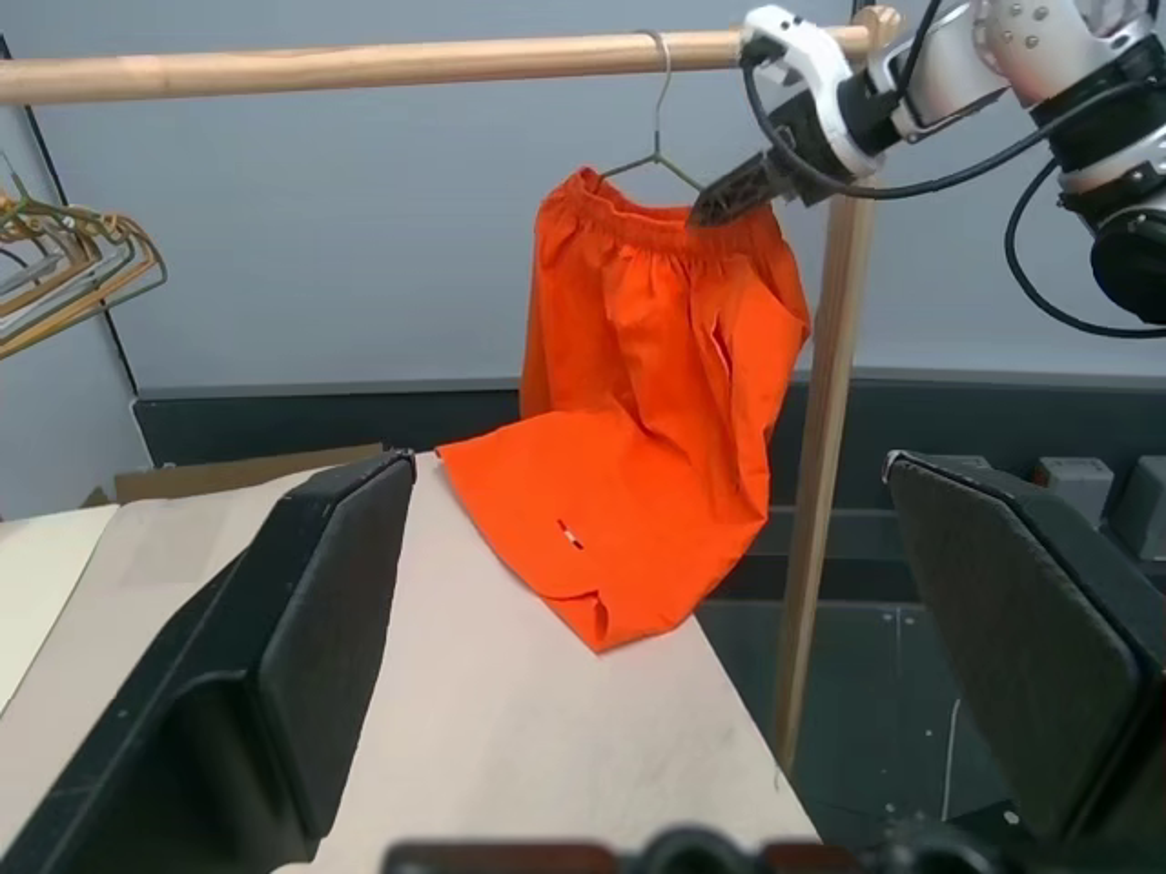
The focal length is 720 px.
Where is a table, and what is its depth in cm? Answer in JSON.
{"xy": [531, 731], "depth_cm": 37.7}
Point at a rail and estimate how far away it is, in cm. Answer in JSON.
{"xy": [367, 68], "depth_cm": 55.7}
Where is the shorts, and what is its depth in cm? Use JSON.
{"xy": [638, 403], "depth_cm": 61.0}
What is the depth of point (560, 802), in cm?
34.0
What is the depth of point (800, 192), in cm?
44.8
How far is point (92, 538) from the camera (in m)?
0.560
